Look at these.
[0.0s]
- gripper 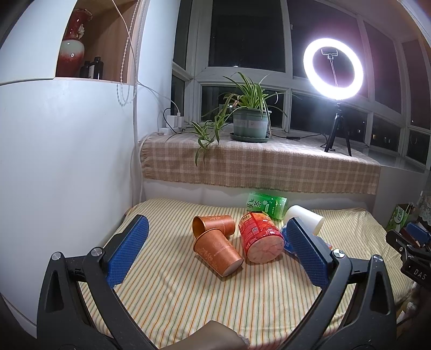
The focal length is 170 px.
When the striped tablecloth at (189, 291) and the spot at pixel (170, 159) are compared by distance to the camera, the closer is the striped tablecloth at (189, 291).
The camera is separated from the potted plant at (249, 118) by 540 mm.
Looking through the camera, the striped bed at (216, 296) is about 228 mm away.
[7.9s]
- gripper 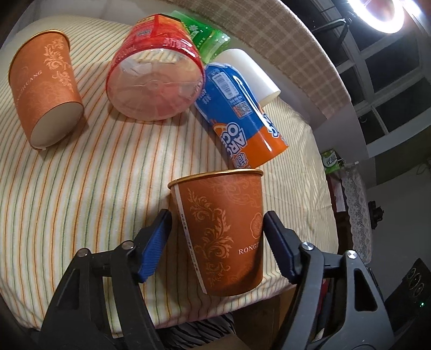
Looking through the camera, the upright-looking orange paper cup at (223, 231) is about 89 mm away.
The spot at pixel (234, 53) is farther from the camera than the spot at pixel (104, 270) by 133 mm.
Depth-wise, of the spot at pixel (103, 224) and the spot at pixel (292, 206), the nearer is the spot at pixel (103, 224).
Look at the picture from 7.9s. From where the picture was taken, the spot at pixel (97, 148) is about 110 mm away.
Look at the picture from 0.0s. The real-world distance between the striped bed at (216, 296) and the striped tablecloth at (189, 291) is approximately 49 mm.
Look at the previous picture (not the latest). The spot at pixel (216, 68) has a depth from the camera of 1051 mm.
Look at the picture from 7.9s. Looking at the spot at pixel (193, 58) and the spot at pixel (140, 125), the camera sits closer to the spot at pixel (193, 58).
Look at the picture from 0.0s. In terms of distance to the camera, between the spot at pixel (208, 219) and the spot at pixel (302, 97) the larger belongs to the spot at pixel (302, 97).
